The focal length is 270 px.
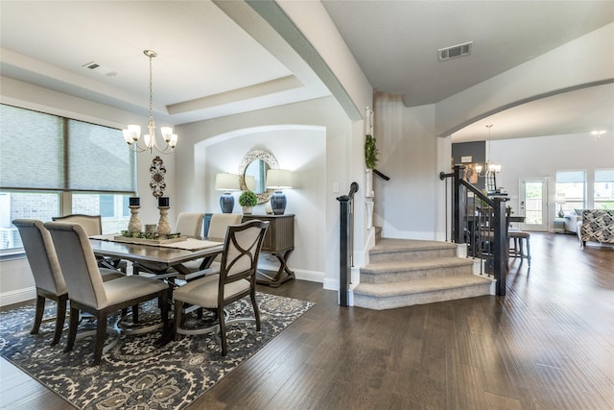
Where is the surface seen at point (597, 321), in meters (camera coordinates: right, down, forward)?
(2.81, 1.12, 2.60)

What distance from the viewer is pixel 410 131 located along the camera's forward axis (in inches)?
171

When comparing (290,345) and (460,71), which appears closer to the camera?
(290,345)

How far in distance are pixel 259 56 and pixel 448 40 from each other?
6.32 feet

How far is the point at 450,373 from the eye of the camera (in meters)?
1.82

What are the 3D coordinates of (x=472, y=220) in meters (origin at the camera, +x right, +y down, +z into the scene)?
(2.40, 0.22, 3.89)

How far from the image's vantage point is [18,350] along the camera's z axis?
212 centimetres

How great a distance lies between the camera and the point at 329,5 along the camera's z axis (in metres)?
2.17

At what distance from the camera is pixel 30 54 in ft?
9.59

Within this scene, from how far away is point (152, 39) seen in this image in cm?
263

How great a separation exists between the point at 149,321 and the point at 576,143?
42.8 ft

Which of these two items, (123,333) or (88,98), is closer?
(123,333)

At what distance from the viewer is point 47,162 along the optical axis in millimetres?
3455

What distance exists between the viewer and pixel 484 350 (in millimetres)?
2102

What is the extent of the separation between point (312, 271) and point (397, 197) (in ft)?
6.06

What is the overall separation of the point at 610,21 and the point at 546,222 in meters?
9.75

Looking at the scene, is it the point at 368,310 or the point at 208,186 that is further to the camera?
the point at 208,186

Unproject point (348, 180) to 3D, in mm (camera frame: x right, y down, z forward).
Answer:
(551, -329, 3549)

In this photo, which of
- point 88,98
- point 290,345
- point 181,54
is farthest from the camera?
point 88,98

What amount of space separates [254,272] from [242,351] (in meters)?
0.64

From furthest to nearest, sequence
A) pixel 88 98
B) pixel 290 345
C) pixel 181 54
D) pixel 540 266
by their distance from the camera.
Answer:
1. pixel 540 266
2. pixel 88 98
3. pixel 181 54
4. pixel 290 345

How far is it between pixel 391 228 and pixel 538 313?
2.10m

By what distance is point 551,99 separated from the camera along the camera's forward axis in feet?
13.9
